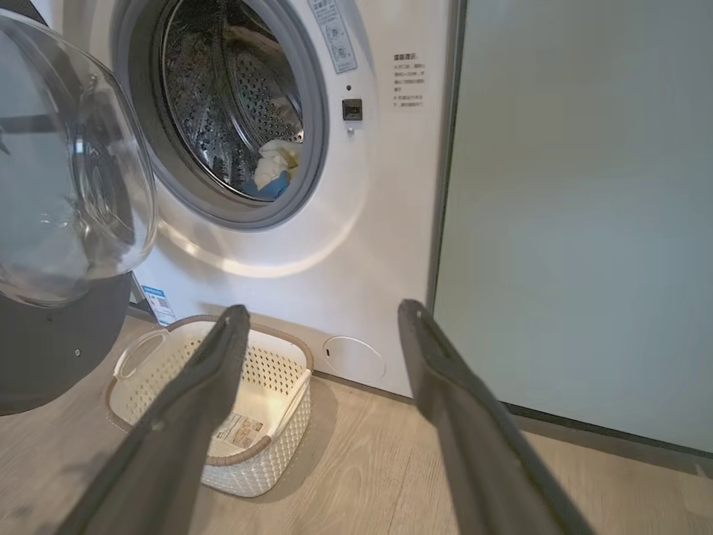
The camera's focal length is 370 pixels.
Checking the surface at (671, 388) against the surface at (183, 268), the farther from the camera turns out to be the surface at (183, 268).
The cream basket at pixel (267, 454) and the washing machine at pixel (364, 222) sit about 316 millimeters from each other.
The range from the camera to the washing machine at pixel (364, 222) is 447 millimeters.
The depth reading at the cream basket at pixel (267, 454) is 451 millimeters.
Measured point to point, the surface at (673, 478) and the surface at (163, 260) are 872 millimeters apart.
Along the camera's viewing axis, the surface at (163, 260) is 640 millimeters out.
